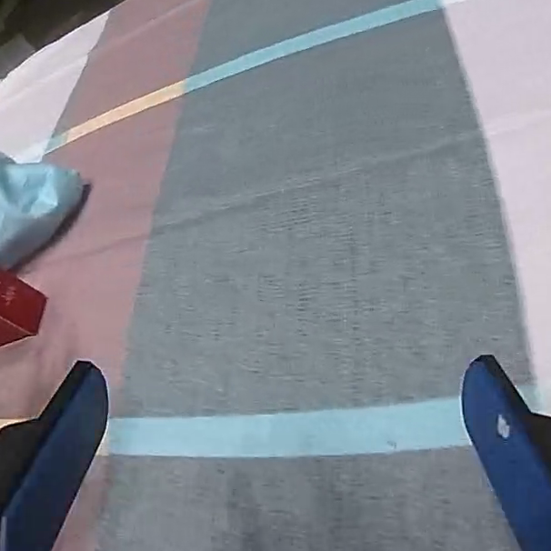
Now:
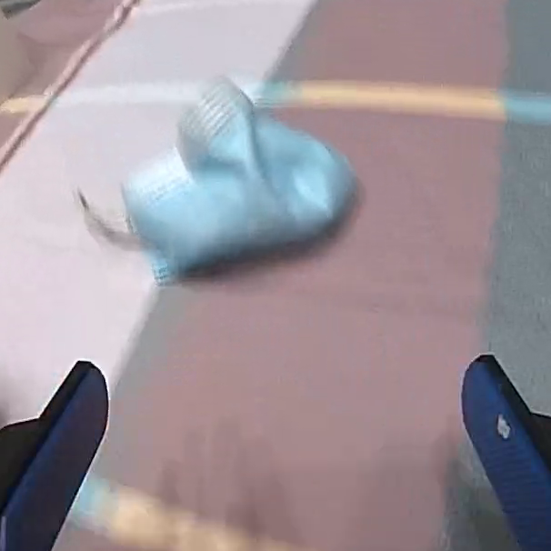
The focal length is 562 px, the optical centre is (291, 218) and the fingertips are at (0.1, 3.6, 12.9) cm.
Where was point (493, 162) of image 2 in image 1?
[172, 128]
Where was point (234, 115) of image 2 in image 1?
out of view
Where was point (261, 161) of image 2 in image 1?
[7, 190]
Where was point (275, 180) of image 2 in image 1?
[21, 199]
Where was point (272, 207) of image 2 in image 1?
[19, 216]
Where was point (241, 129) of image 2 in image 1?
out of view
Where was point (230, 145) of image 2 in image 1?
out of view
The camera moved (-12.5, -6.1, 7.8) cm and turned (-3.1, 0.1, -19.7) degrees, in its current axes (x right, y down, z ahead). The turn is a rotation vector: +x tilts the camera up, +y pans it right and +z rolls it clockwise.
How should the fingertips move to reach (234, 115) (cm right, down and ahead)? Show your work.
Same point in image 1: out of view, so can't triangulate
Estimated depth ~ 18.8 cm
Right of the camera = (x - centre x) * depth / focal length = (234 - 291) * 18.8 / 562 = -1.9 cm
Down from the camera = (y - centre y) * depth / focal length = (115 - 218) * 18.8 / 562 = -3.4 cm
From the fingertips = (right, down, depth) - fingertips = (-1.9, -3.4, 18.8) - (0.1, 3.6, 12.9) = (-2.0, -7.0, 5.9) cm
Is that point where the fingertips would close? no
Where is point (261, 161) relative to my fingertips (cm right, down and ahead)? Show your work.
Same point in image 1: (7, 190)
Lens distortion: too large to triangulate
Estimated depth ~ 18.6 cm
Right of the camera = (x - centre x) * depth / focal length = (261 - 291) * 18.6 / 562 = -1.0 cm
Down from the camera = (y - centre y) * depth / focal length = (161 - 218) * 18.6 / 562 = -1.9 cm
From the fingertips = (right, down, depth) - fingertips = (-1.0, -1.9, 18.6) - (0.1, 3.6, 12.9) = (-1.1, -5.5, 5.7) cm
Is that point where the fingertips would close? no
